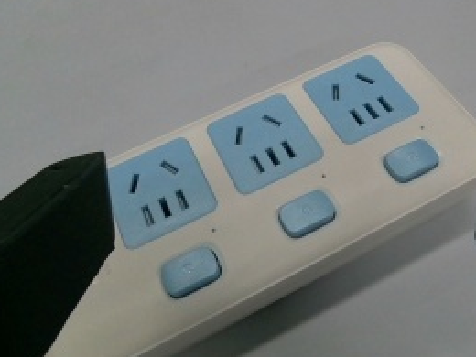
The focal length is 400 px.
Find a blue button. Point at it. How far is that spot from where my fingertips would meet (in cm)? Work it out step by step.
Where the fingertips would meet: pixel (301, 170), depth ~ 11.2 cm
Blue button: pixel (306, 213), depth ~ 13.1 cm
Ahead = object depth - fingertip depth = 13.1 - 11.2 = 1.9 cm
Right of the fingertips ~ 0.4 cm
Down from the fingertips ~ 1.4 cm
Total distance = sqrt(ahead**2 + right**2 + down**2) = sqrt(1.9**2 + 0.4**2 + 1.4**2) = 2.4 cm
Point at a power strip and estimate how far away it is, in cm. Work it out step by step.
Pixel: (260, 194)
Opposite edges: (200, 120), (289, 292)
Apparent span = sqrt((289 - 200)**2 + (292 - 120)**2) = 194 px
Physical span ~ 7.1 cm
Depth = focal length * physical span / apparent span = 400 * 7.1 / 194 = 14.6 cm
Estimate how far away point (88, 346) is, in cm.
11.7
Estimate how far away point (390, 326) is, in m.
0.140
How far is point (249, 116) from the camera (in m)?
0.153
